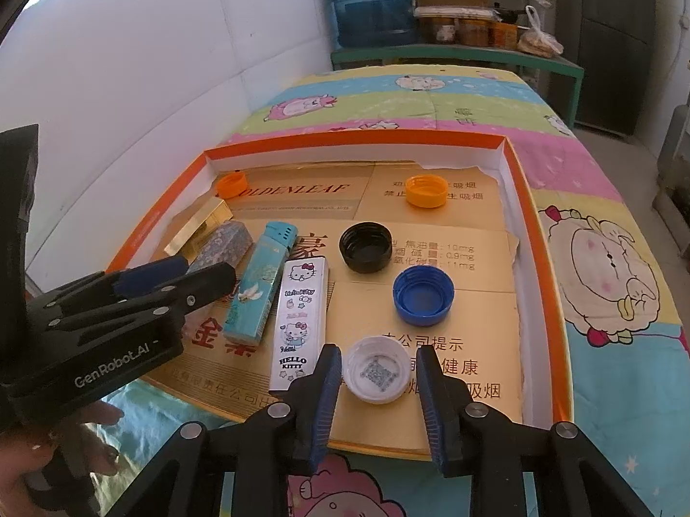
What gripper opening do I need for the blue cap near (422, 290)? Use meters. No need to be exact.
0.03
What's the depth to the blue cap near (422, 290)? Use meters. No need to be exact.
0.16
